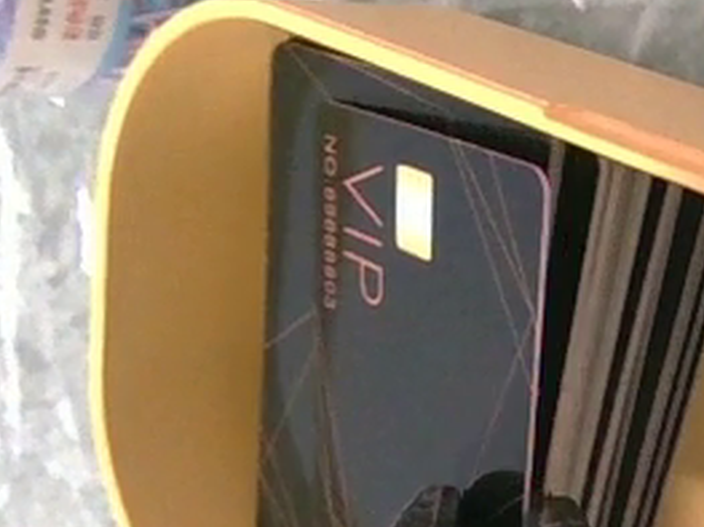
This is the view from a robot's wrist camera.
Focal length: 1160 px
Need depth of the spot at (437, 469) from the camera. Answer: Somewhere near 0.157m.
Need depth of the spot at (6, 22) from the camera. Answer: Somewhere near 0.203m.
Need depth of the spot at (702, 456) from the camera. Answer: Somewhere near 0.155m.
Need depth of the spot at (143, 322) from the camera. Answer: Somewhere near 0.192m.
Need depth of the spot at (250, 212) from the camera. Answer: Somewhere near 0.192m.
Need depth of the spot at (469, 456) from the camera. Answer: Somewhere near 0.152m.
